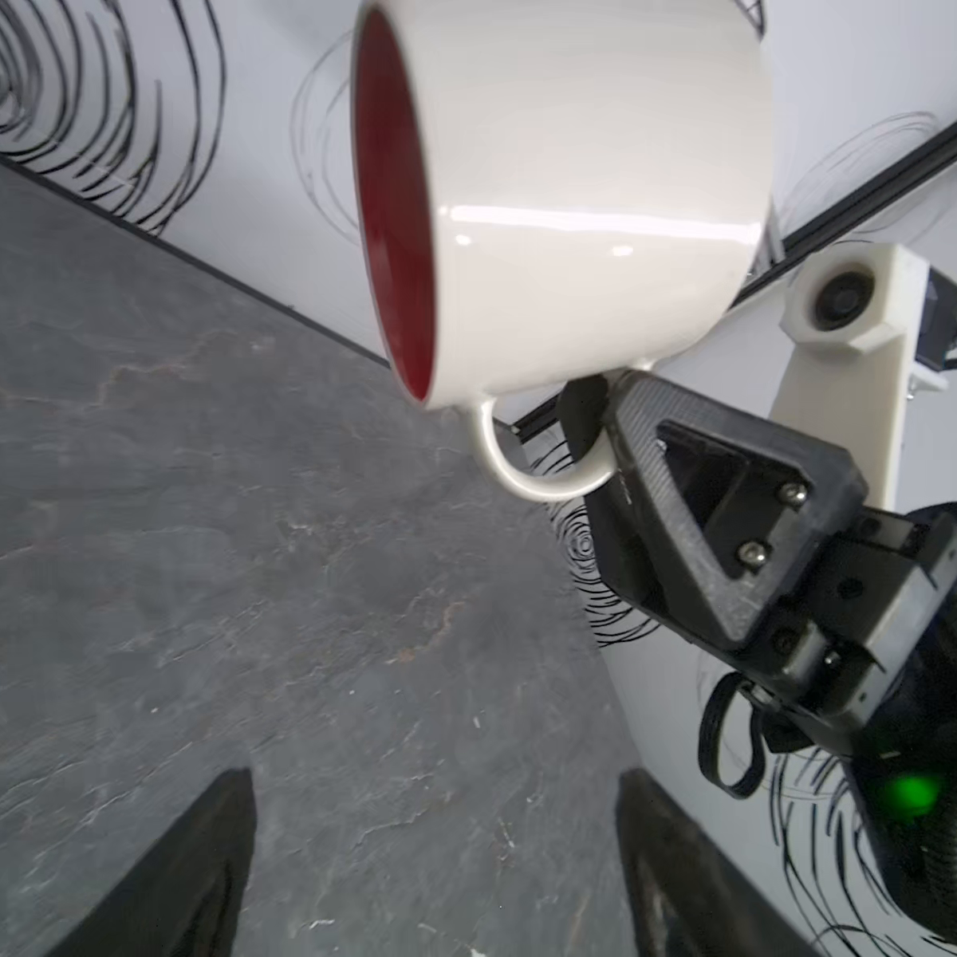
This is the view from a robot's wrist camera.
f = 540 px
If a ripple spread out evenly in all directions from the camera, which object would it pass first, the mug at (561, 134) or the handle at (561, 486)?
the mug
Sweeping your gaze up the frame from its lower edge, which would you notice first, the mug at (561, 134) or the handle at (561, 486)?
the handle
